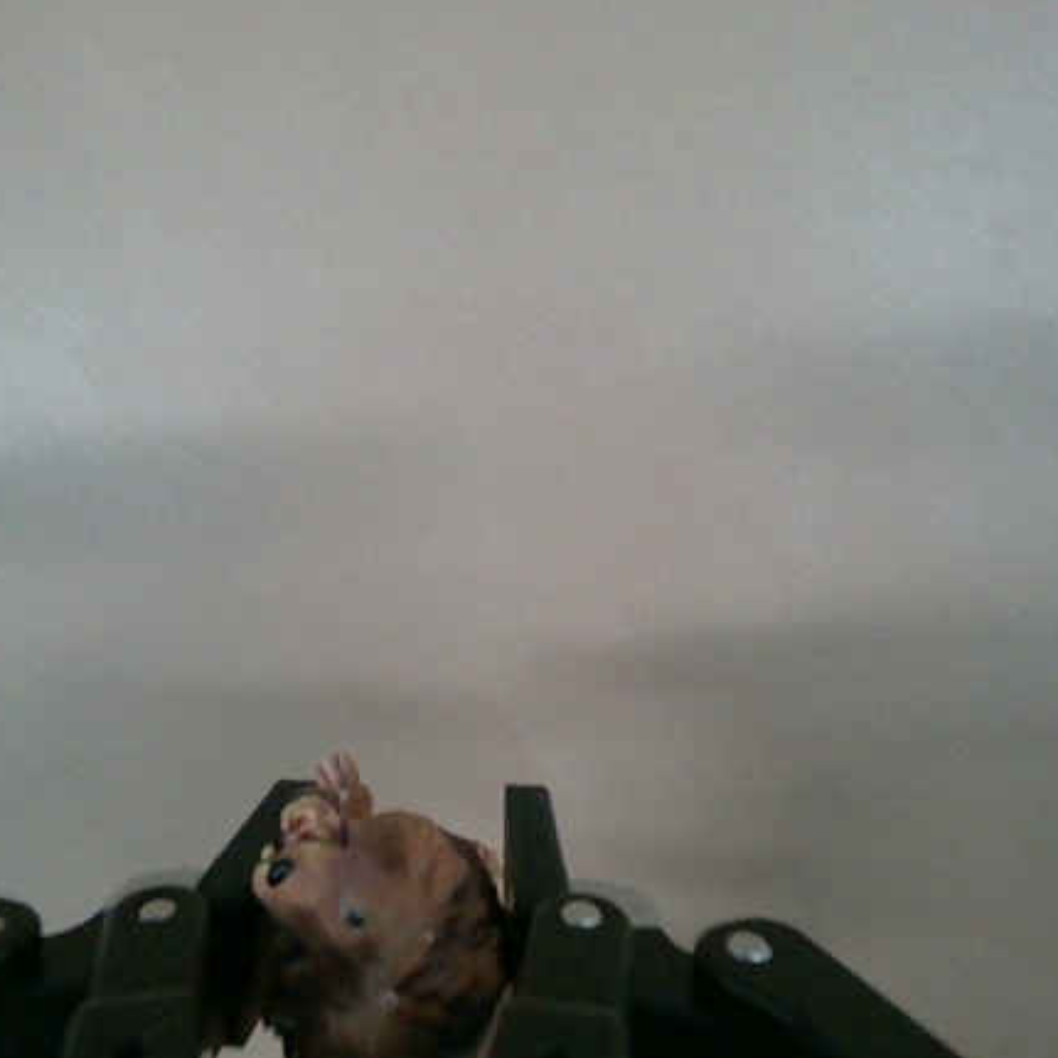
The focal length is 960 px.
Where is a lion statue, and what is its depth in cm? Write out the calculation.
Pixel: (380, 946)
Edge pixels: (264, 925), (508, 925)
Size in the image = 508 - 264 = 244 px
Real size: about 3.1 cm
Depth = focal length * real size / size in the image = 960 * 3.1 / 244 = 12.2 cm
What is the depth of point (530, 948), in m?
0.11
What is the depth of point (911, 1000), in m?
0.26
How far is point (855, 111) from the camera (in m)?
0.22
